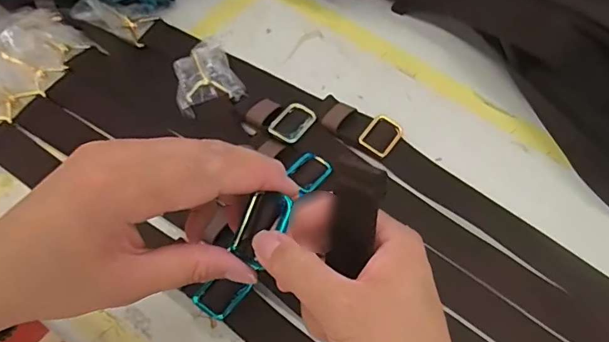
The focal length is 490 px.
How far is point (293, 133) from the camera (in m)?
0.454
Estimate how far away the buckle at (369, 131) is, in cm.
45.9
